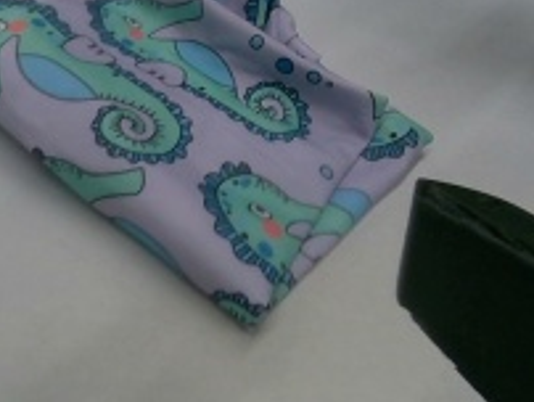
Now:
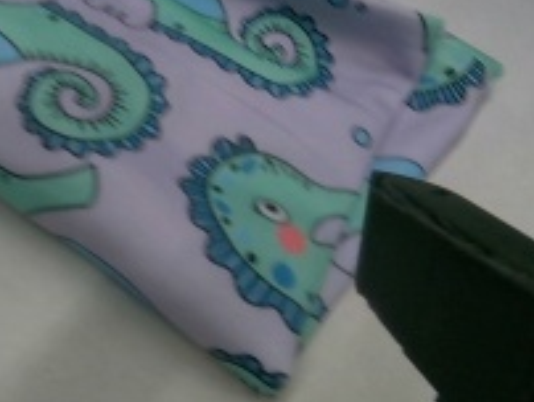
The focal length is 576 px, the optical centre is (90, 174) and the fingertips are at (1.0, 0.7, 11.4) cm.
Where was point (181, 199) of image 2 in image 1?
[199, 196]
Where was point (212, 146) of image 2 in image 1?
[221, 167]
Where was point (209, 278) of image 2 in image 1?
[216, 244]
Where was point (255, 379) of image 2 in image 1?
[243, 310]
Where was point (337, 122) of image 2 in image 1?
[310, 161]
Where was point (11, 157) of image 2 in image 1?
[85, 161]
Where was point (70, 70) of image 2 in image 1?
[127, 108]
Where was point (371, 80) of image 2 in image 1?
[336, 136]
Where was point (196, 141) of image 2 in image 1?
[211, 162]
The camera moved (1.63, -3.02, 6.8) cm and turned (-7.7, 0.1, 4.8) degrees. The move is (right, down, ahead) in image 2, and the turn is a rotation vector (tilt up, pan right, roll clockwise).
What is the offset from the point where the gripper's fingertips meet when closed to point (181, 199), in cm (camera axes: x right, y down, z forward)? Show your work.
Same point in image 1: (199, 196)
Lens distortion: small
Without the rotation = (199, 196) rotated by (7.7, -0.1, -4.8) degrees = (197, 109)
Disparity in y = 109 - 199 = -90 px
Pixels from centre = 109 - 174 = -65 px
Depth = (focal length · move down - pixels from centre · move ahead) / disparity = (576 · (-3.02) - (-65) · 6.8) / (-90) = (-1739.52 - (-442)) / (-90) = -1297.52 / (-90) = 14.4 cm
Right of the camera = (x - centre x) · depth / focal length = (181 - 90) · 14.4 / 576 = 2.3 cm
Down from the camera = (y - centre y) · depth / focal length = (199 - 174) · 14.4 / 576 = 0.6 cm
Offset = (right, down, depth) - fingertips = (2.3, 0.6, 14.4) - (1.0, 0.7, 11.4) = (1.3, -0.1, 3.0) cm
Would the fingertips close on that exact spot? no
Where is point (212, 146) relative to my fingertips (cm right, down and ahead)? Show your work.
Same point in image 1: (221, 167)
Lens distortion: small
Without the rotation = (221, 167) rotated by (7.7, -0.1, -4.8) degrees = (217, 78)
Disparity in y = 78 - 146 = -68 px
Pixels from centre = 78 - 174 = -96 px
Depth = (focal length · move down - pixels from centre · move ahead) / disparity = (576 · (-3.02) - (-96) · 6.8) / (-68) = (-1739.52 - (-652.8)) / (-68) = -1086.72 / (-68) = 16.0 cm
Right of the camera = (x - centre x) · depth / focal length = (212 - 90) · 16.0 / 576 = 3.4 cm
Down from the camera = (y - centre y) · depth / focal length = (146 - 174) · 16.0 / 576 = -0.8 cm
Offset = (right, down, depth) - fingertips = (3.4, -0.8, 16.0) - (1.0, 0.7, 11.4) = (2.4, -1.5, 4.6) cm
Would the fingertips close on that exact spot? no
